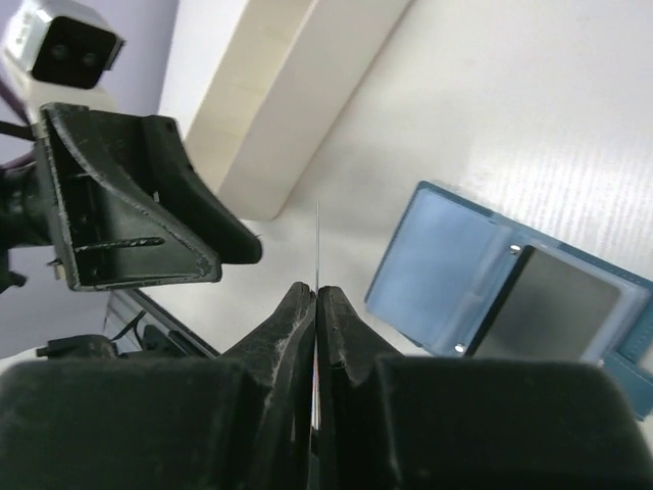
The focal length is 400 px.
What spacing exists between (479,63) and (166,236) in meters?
0.235

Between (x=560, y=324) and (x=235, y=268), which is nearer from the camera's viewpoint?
(x=560, y=324)

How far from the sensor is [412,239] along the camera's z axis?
0.267m

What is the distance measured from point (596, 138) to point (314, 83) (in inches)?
7.92

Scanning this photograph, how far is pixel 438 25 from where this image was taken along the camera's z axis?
0.303 meters

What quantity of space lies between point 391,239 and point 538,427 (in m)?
0.284

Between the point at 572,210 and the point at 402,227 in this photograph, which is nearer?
the point at 572,210

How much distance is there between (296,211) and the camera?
1.292 feet

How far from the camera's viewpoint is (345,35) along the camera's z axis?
0.307 meters

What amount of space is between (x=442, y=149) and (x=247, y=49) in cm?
21.3

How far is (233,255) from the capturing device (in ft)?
0.781

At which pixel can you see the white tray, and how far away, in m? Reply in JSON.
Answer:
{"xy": [286, 92], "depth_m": 0.314}

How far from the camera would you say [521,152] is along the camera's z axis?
0.249 m

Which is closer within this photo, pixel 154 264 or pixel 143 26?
pixel 154 264

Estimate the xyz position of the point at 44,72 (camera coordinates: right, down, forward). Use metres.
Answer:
(-0.159, -0.096, 0.225)

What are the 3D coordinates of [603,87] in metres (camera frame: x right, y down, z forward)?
(0.156, -0.086, 0.222)

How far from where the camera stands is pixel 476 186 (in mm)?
267

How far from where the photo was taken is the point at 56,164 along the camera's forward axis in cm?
20.4
